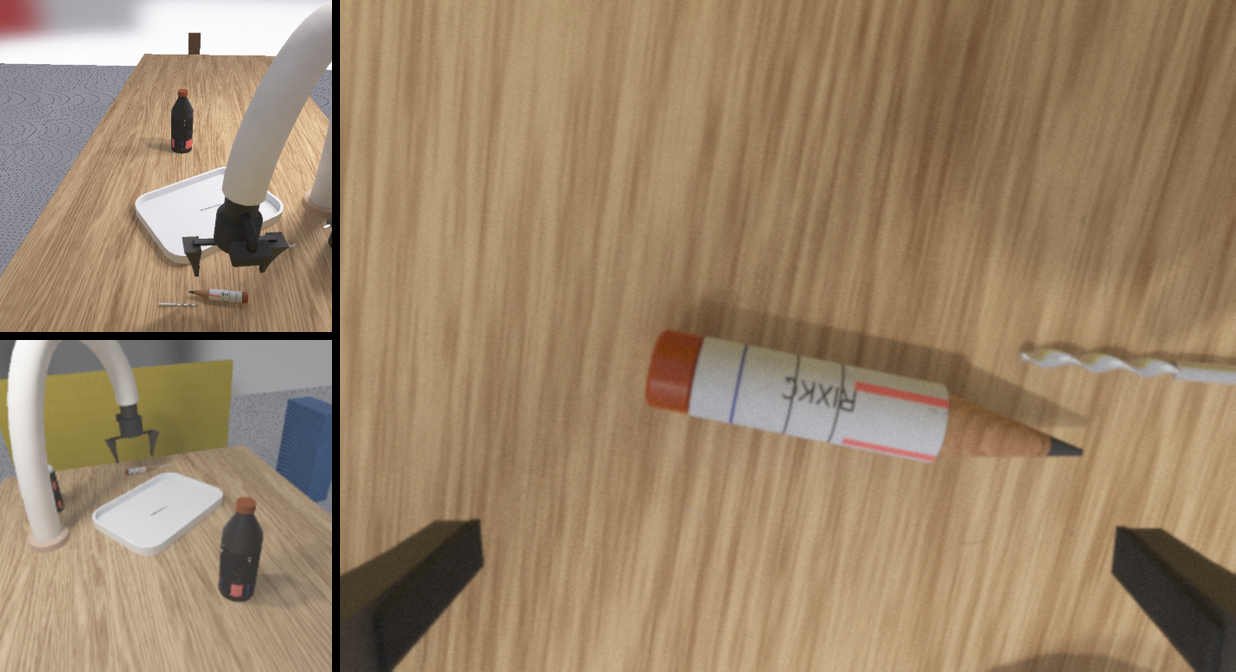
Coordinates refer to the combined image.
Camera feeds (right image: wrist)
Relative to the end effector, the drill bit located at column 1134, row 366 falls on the right.
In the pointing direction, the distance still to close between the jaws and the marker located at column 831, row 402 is 3.7 centimeters.
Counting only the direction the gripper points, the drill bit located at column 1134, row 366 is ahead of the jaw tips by 5.3 centimeters.
